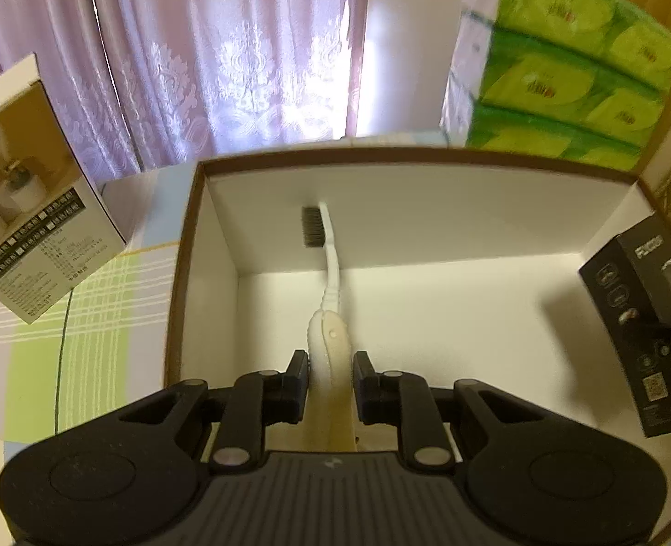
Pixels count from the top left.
1. Let me check the distance from the open white box at (427,219) to the checked tablecloth at (96,325).
A. 1.151 metres B. 0.273 metres C. 2.362 metres D. 0.561 metres
B
2. I'd like the distance from the camera to the open white box at (427,219).
A. 0.073 metres B. 0.129 metres C. 0.228 metres
C
3. The checked tablecloth at (96,325) and the point at (570,115): which of them is farther from the lens?
A. the point at (570,115) B. the checked tablecloth at (96,325)
A
4. Where along the depth axis is the point at (115,334), counting from the camera?
A. 0.408 metres B. 0.230 metres
B
5. Please estimate how far the point at (610,287) lies from the point at (201,433).
A. 0.099 metres B. 0.213 metres C. 0.046 metres D. 0.021 metres
B
